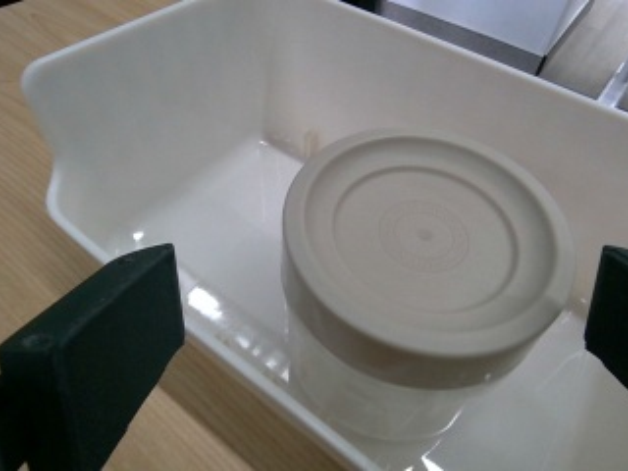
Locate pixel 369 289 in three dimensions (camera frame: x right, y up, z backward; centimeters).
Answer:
(1.4, -1.3, -10.2)

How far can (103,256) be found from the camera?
0.499 ft

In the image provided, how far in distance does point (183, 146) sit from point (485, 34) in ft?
5.535

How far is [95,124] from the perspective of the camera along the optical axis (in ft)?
0.589

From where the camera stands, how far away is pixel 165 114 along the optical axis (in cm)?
20.5

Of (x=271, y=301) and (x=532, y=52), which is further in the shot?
(x=532, y=52)

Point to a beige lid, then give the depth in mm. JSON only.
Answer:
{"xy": [426, 240], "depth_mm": 115}

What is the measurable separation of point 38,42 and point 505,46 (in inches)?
63.97

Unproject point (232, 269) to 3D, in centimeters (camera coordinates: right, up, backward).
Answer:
(-3.9, -1.7, -21.0)

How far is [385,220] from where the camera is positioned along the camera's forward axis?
119 millimetres

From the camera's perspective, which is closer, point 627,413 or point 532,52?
point 627,413

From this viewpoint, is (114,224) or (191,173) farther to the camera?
(191,173)

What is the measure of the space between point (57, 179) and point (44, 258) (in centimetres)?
6.3

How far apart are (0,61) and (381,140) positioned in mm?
326

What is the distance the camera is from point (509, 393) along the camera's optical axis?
6.79 inches

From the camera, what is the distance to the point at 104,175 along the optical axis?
193 millimetres

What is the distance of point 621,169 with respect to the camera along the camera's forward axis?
0.154m

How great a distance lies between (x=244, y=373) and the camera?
0.127m
